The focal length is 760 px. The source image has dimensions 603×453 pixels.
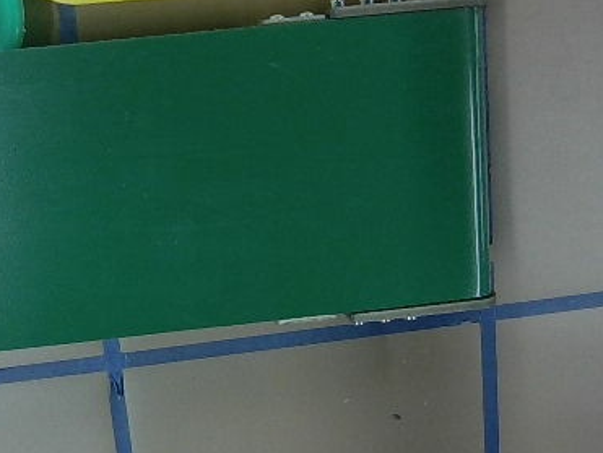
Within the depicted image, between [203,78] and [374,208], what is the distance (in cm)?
10.9

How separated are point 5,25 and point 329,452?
0.322 metres

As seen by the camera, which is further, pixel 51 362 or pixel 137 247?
pixel 51 362

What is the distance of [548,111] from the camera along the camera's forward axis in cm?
47.8

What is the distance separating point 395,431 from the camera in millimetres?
492

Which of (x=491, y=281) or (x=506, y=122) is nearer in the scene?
(x=491, y=281)

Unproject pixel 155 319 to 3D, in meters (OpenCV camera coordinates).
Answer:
(-0.075, 0.048, 0.384)

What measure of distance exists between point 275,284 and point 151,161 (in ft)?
0.294

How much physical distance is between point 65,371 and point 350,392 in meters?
0.179

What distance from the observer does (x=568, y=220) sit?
0.491 m

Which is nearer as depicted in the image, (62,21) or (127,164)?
(127,164)

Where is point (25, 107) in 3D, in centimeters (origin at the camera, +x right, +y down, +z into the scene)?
(-13.4, -5.8, 35.9)

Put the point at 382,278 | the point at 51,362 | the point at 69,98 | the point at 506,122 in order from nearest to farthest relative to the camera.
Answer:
the point at 69,98 → the point at 382,278 → the point at 51,362 → the point at 506,122

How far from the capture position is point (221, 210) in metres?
0.383

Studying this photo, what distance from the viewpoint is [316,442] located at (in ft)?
1.586

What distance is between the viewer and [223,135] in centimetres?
37.8

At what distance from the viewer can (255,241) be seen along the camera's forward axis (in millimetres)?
388

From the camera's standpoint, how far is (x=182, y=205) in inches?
14.93

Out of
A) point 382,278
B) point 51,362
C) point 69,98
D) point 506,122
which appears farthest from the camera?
point 506,122

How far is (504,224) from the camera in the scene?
48.4 cm

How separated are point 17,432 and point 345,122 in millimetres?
274

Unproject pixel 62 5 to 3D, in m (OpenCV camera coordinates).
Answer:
(-0.134, -0.125, 0.419)

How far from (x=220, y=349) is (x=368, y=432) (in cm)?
11.2
